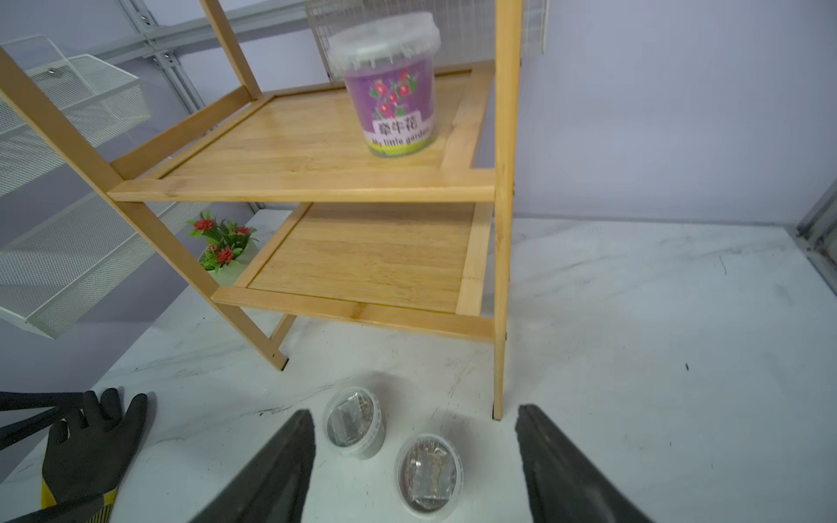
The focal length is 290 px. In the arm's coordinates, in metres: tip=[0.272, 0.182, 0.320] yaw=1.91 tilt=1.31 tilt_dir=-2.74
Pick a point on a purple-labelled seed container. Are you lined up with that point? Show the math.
Purple-labelled seed container: at (391, 90)
Where the gripper would land if lowered straight down: below the image
Offset right in the image ≈ -0.005 m
Offset up in the image ≈ 0.157 m
Image right, in the arm's axes = (cos(yaw), sin(yaw)) = (cos(1.91), sin(1.91)) = (-0.333, 0.943)
Image up, in the arm's axes = (-sin(yaw), cos(yaw)) = (-0.943, -0.333)
Move = offset right * image right + offset up * image up = -0.005 * (-0.333, 0.943) + 0.157 * (-0.943, -0.333) = (-0.146, -0.057) m
Target = tip + move = (0.272, 0.182) + (-0.146, -0.057) = (0.126, 0.125) m
Distance to move = sqrt((-0.146)^2 + (-0.057)^2) = 0.157 m
Lined up (within 0.02 m)? 0.157 >= 0.02, so no
